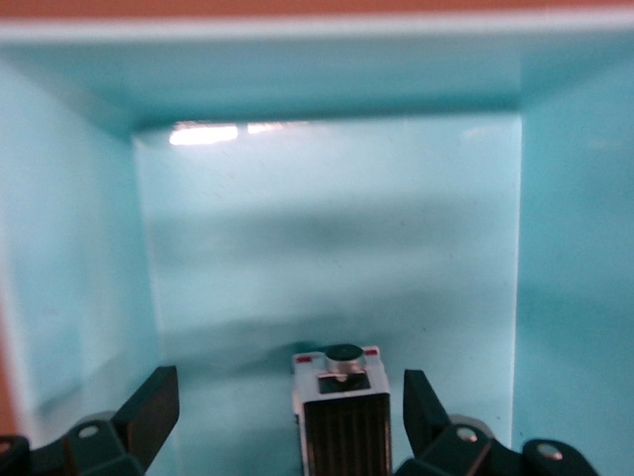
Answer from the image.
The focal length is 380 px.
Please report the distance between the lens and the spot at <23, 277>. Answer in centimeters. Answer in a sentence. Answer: From the lens, the spot at <23, 277> is about 12.2 centimeters away.
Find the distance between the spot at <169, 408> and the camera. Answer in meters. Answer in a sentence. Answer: Seen from the camera, the spot at <169, 408> lies at a depth of 0.142 meters.
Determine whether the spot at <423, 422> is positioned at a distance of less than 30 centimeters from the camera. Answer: yep
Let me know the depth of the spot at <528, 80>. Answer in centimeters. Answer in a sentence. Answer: The spot at <528, 80> appears at a camera distance of 16.9 centimeters.
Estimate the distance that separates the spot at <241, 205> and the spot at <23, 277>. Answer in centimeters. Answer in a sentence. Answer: The straight-line distance between the spot at <241, 205> and the spot at <23, 277> is 11.2 centimeters.
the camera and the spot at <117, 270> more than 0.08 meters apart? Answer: yep
